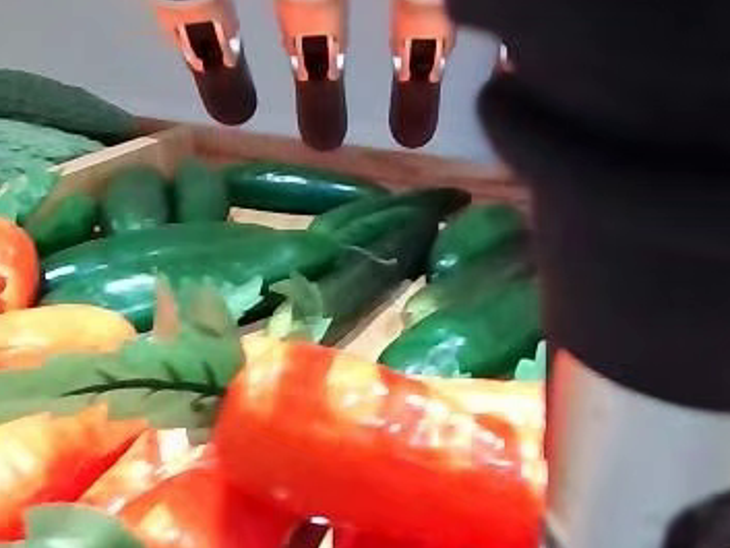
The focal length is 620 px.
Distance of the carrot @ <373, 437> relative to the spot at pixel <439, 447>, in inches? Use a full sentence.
A string stretched from the spot at pixel <439, 447> to the carrot @ <373, 437> would measure 0.5 inches.
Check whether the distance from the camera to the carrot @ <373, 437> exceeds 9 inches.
no
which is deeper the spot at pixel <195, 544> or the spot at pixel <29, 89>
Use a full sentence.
Of the spot at pixel <195, 544> and the spot at pixel <29, 89>, the one with the larger depth is the spot at pixel <29, 89>.
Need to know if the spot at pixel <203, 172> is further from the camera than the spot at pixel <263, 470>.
yes
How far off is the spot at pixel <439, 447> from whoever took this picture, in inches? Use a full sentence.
The camera sees the spot at pixel <439, 447> at a depth of 4.7 inches.
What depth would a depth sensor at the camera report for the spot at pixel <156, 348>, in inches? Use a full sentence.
The distance between the lens and the spot at pixel <156, 348> is 5.5 inches.
